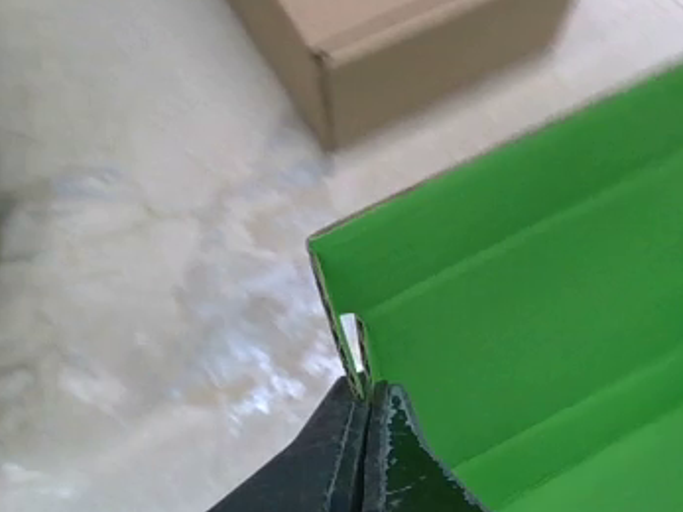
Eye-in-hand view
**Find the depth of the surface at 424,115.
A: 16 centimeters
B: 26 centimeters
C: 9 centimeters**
B: 26 centimeters

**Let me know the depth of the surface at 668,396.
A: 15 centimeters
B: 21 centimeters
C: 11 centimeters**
B: 21 centimeters

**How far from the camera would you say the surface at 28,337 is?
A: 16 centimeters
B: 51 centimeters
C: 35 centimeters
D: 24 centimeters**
D: 24 centimeters

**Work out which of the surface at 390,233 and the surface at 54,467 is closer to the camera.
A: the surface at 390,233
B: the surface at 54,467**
A: the surface at 390,233

